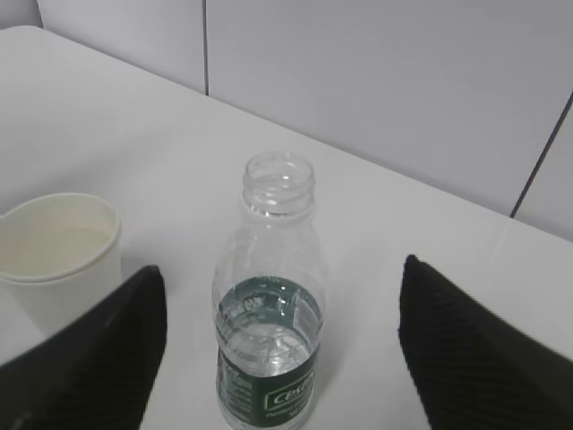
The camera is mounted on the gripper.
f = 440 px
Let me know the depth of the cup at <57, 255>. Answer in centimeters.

Roughly 29.2 cm

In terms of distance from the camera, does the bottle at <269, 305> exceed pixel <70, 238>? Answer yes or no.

No

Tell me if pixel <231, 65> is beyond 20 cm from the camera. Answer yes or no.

Yes

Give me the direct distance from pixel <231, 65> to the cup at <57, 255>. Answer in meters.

Roughly 0.358 m

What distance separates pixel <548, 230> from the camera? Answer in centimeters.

Roughly 43.8 cm

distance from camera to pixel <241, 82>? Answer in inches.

Roughly 22.7 in

